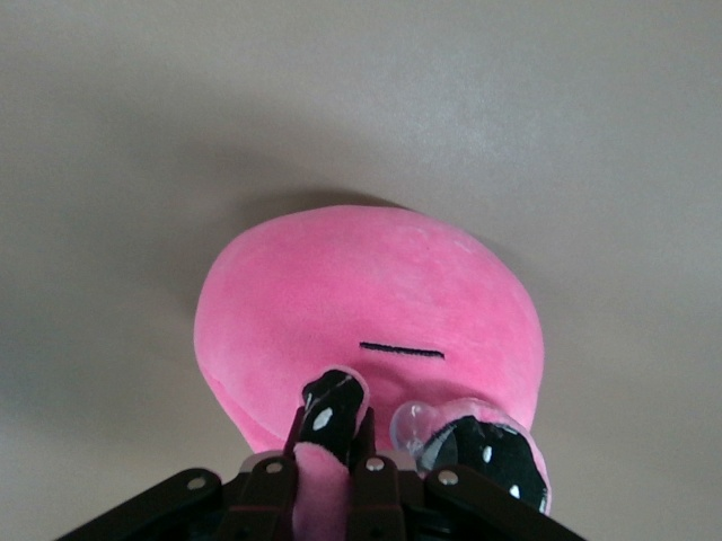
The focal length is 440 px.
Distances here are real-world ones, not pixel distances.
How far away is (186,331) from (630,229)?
0.307 meters

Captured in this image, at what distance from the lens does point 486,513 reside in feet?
0.314

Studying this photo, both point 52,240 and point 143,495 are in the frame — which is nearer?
point 143,495

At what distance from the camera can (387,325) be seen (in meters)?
0.189

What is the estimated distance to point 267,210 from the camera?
0.908 ft

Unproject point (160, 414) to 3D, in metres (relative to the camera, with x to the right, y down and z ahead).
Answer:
(-0.152, 0.106, 0.325)

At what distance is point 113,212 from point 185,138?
0.068 metres

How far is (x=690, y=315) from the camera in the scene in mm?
306

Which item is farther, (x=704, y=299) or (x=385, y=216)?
(x=704, y=299)

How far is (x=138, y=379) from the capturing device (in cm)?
31.5

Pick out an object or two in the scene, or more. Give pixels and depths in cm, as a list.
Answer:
- plush [372,304]: 19.1 cm

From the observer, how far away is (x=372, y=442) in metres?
0.134

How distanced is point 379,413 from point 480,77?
19.8 cm

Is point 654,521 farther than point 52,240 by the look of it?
Yes

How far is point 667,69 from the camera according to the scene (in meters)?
0.254

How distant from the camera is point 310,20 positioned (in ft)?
0.795

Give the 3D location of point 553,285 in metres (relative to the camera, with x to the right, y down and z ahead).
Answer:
(0.129, 0.009, 0.297)

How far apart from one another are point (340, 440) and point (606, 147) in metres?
0.246
